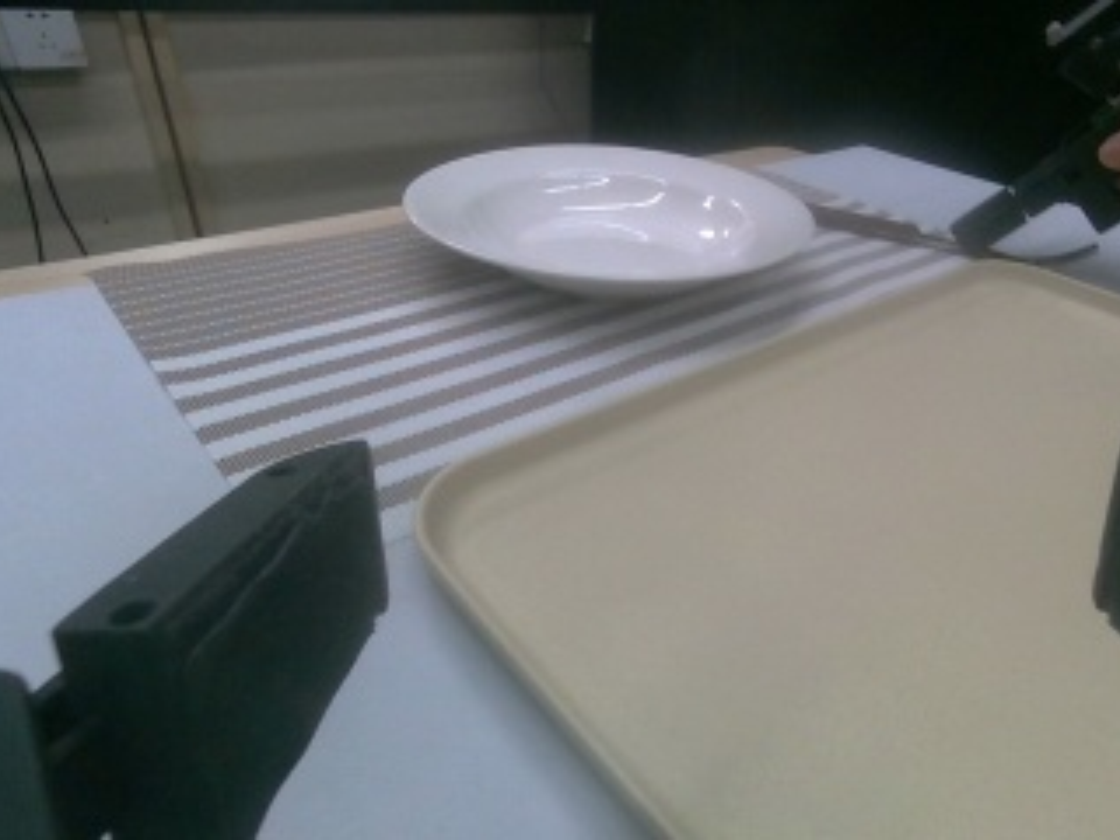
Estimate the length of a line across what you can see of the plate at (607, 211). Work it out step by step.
True span: about 20.5 cm
Opposite edges: (411, 220), (813, 220)
Span in the image = 813 - 411 = 402 px
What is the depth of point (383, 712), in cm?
18.1
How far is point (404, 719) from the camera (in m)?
0.18
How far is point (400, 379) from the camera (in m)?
0.30
